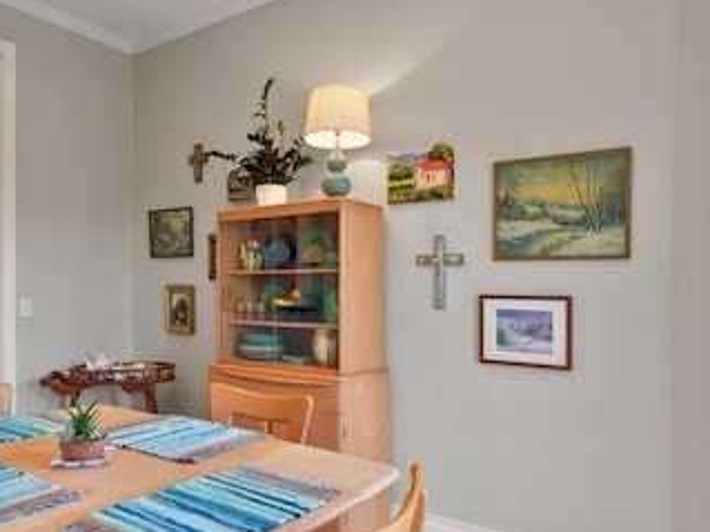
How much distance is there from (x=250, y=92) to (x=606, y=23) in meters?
1.83

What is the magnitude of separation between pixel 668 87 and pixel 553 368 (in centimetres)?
114

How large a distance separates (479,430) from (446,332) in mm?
452

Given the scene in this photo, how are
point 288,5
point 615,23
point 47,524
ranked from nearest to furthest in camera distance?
point 47,524
point 615,23
point 288,5

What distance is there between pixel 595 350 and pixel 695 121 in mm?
898

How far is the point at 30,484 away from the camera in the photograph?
4.04ft

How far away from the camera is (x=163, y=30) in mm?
3703

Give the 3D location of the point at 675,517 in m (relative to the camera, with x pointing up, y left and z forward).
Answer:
(-0.92, -1.15, 2.23)

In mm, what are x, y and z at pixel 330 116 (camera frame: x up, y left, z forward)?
(677, 130, 2708)

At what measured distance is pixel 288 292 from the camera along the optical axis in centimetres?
288

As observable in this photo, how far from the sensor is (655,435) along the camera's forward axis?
228 centimetres

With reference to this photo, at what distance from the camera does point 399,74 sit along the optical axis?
286cm

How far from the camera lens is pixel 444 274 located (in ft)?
8.90

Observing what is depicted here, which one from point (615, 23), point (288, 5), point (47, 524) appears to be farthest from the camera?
point (288, 5)

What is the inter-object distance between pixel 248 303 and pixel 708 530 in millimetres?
2112

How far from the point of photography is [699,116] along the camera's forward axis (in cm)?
220

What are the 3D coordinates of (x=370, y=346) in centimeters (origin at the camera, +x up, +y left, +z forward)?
(-38, -6, 274)

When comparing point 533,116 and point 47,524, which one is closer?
point 47,524

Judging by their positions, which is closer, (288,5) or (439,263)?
(439,263)

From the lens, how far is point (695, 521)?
2.16m

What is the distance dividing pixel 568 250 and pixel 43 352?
2889 mm

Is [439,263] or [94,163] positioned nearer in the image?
[439,263]

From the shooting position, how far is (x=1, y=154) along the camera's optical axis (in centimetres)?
312
